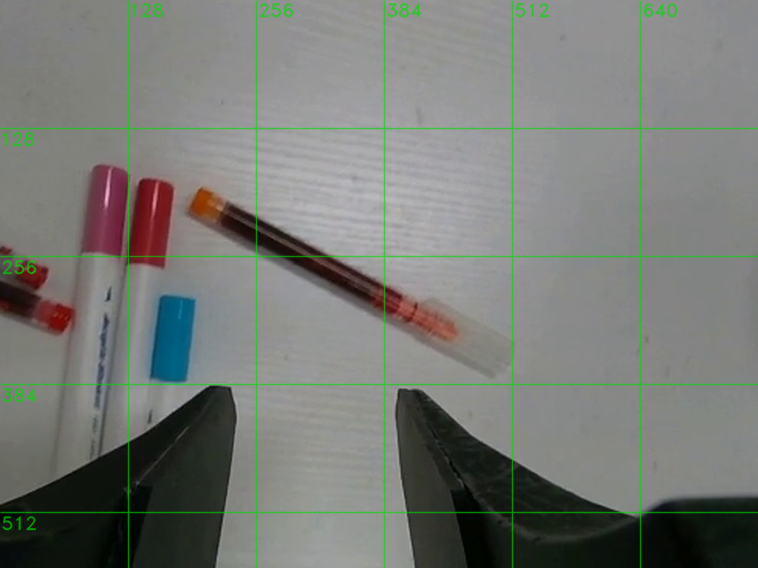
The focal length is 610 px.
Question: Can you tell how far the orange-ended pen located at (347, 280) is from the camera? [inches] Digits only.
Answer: 9.0

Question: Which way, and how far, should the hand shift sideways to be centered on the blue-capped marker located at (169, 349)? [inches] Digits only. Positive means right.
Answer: -2.1

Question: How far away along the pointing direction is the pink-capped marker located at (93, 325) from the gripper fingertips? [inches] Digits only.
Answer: 1.9

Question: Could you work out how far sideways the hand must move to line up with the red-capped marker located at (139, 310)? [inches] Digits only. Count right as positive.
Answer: -2.4

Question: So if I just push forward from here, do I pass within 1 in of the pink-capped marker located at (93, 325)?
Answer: No.

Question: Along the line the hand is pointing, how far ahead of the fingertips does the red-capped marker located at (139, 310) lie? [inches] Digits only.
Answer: 2.1

